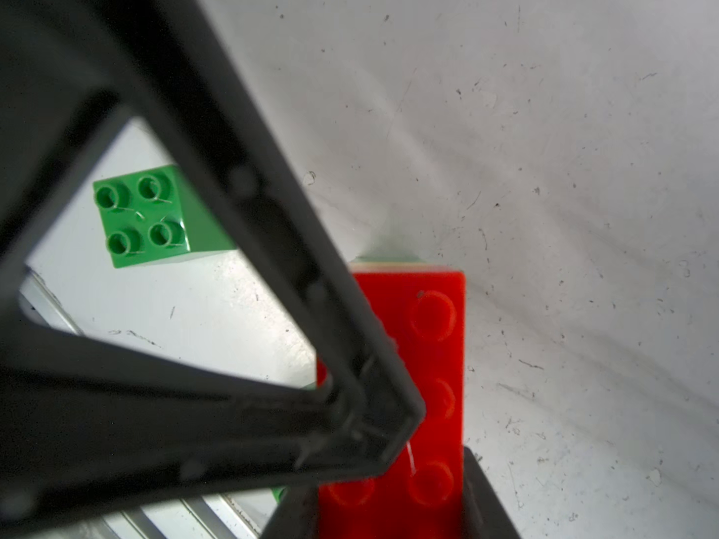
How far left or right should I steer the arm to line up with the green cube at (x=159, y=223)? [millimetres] 86 left
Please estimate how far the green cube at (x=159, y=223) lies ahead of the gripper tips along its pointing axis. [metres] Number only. 0.055
